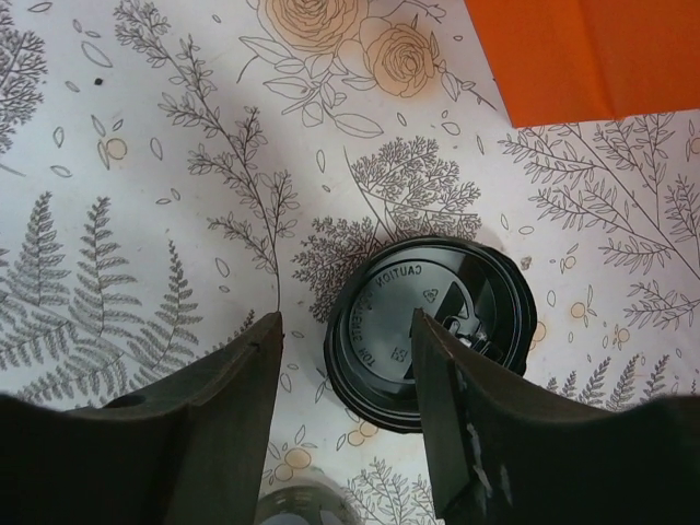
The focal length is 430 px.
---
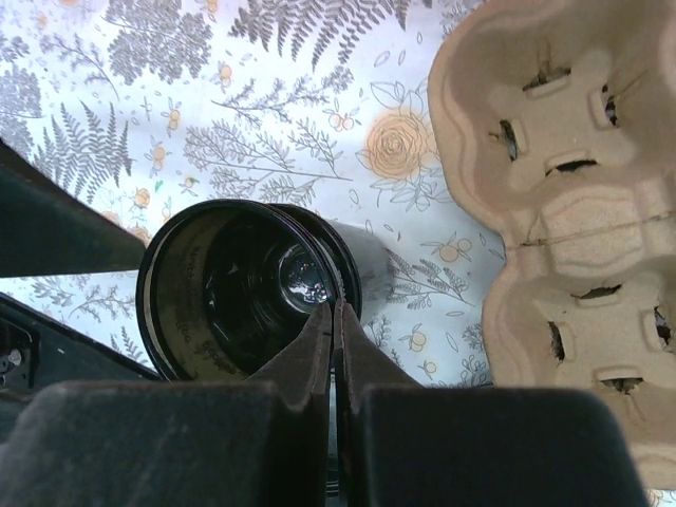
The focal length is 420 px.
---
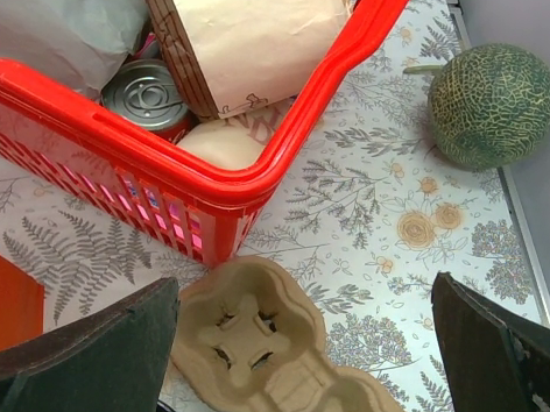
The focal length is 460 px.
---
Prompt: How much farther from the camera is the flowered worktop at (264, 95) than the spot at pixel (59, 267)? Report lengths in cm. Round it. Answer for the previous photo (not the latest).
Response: 11 centimetres

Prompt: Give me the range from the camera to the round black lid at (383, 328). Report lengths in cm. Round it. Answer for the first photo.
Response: 20 centimetres

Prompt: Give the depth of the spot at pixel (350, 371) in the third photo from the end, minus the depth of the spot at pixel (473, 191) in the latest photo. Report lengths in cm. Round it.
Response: -29 centimetres

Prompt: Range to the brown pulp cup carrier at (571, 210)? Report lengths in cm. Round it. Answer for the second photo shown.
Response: 17 centimetres

